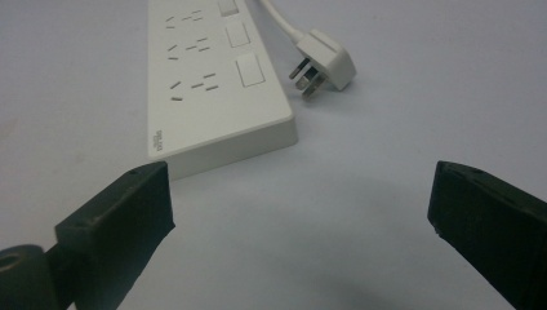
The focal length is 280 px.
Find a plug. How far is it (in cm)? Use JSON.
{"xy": [330, 67], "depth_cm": 16.9}
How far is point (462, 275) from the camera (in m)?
0.122
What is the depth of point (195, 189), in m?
0.167
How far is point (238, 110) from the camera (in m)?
0.165
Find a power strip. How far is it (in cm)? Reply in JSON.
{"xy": [221, 116], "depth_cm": 16.5}
